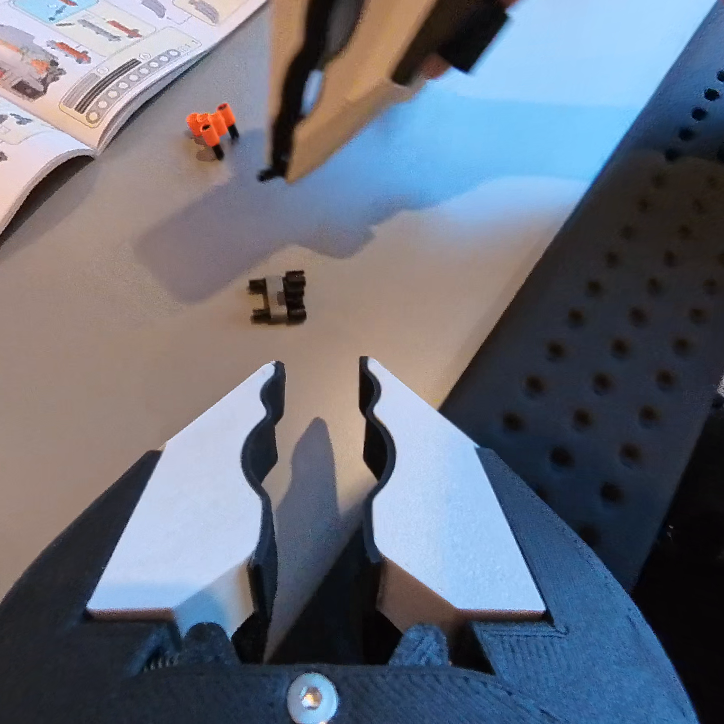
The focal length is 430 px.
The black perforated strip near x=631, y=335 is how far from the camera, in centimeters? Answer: The black perforated strip near x=631, y=335 sits about 21.2 centimeters away.
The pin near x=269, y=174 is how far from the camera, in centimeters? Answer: The pin near x=269, y=174 sits about 20.8 centimeters away.
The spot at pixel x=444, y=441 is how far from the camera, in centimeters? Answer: The spot at pixel x=444, y=441 sits about 9.8 centimeters away.
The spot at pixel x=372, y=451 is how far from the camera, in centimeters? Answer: The spot at pixel x=372, y=451 sits about 10.7 centimeters away.
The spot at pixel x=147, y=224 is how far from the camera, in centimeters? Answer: The spot at pixel x=147, y=224 sits about 21.2 centimeters away.
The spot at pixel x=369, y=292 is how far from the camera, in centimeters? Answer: The spot at pixel x=369, y=292 sits about 22.1 centimeters away.
